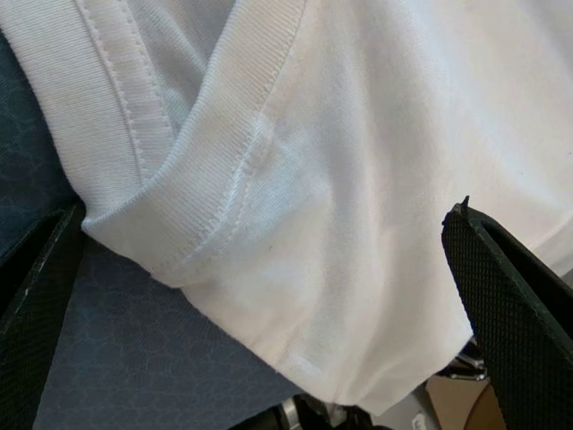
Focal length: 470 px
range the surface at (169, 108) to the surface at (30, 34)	1.2 inches
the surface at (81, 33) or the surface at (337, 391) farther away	the surface at (337, 391)
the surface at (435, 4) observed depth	5.5 inches
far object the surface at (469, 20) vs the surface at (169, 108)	the surface at (469, 20)
